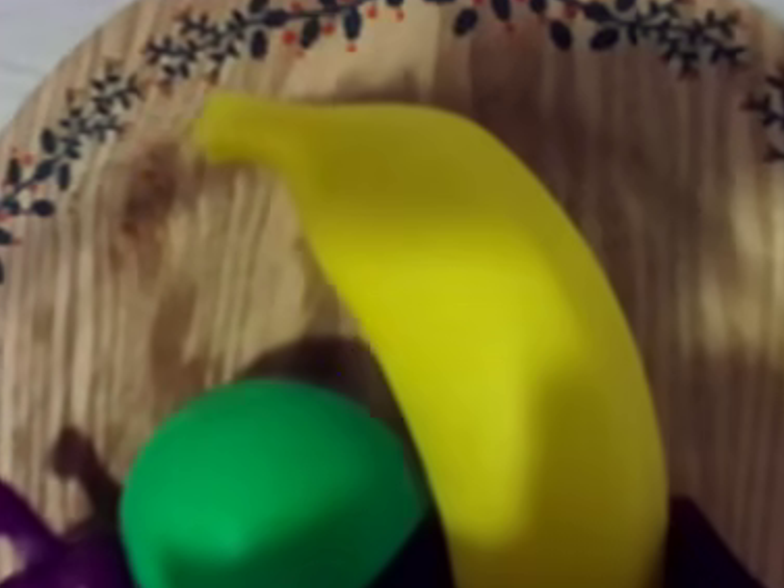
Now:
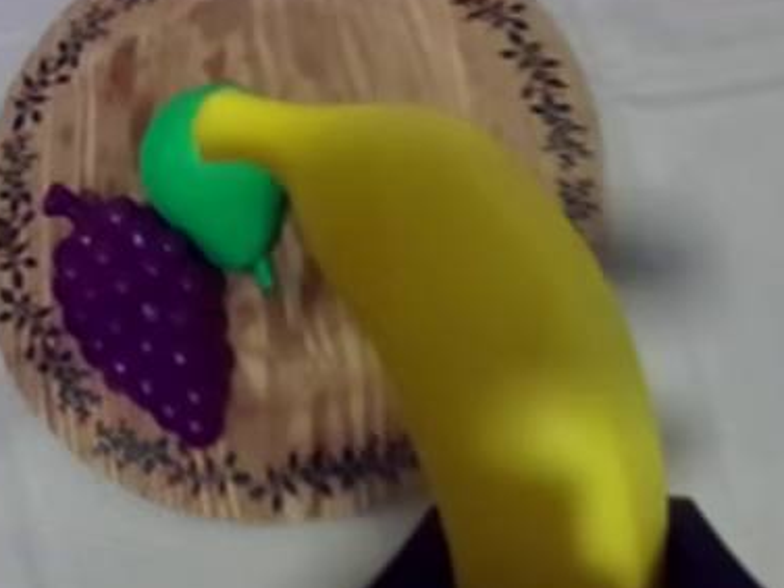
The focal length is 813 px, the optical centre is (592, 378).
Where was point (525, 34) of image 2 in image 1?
out of view
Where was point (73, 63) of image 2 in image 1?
[61, 178]
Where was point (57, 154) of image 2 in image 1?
[25, 353]
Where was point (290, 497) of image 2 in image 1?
out of view
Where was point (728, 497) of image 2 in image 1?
out of view
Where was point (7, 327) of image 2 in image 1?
out of view
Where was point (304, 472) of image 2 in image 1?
out of view
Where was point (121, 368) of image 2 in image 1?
out of view
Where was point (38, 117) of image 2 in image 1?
out of view
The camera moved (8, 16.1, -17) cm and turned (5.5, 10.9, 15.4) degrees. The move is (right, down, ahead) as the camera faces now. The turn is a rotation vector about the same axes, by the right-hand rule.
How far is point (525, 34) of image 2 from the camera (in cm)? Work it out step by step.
Same point in image 1: out of view, so can't triangulate
Depth ≈ 36.8 cm
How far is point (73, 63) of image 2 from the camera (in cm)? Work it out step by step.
Same point in image 1: (61, 178)
Lens distortion: too large to triangulate
Depth ≈ 31.6 cm
